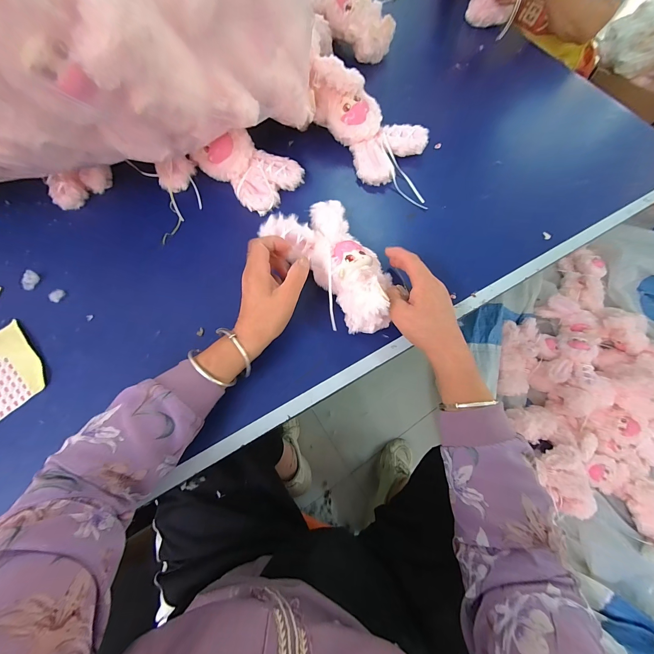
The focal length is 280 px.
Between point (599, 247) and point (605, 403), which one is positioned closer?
point (605, 403)

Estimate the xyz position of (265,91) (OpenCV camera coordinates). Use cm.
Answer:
(-8.9, -33.9, 40.5)

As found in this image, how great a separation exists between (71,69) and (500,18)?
0.862 metres

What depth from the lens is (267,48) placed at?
399 mm

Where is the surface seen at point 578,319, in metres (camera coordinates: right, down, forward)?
(0.779, -0.023, 0.871)

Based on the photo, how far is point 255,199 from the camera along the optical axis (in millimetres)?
454

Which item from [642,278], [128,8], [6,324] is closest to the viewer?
[128,8]

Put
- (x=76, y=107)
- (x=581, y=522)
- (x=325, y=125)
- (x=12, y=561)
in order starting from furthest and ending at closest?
(x=581, y=522) → (x=325, y=125) → (x=76, y=107) → (x=12, y=561)

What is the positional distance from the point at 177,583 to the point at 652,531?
1093mm

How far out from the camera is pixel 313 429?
2.804ft

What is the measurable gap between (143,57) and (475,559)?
1.988ft

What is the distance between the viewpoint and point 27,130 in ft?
0.988

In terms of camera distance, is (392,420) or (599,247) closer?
(392,420)

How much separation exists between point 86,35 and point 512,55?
844mm

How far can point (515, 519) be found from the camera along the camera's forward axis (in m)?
0.278

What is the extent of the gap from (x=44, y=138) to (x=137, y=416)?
0.327 m

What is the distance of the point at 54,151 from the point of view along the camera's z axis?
332mm

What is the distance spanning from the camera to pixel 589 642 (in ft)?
0.719

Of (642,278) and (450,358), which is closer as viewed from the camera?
(450,358)

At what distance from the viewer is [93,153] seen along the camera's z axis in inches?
14.35

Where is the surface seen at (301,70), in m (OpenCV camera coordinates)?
(-0.039, -0.384, 0.420)

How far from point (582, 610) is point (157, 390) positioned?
1.434 ft

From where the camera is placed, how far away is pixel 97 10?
0.242 metres
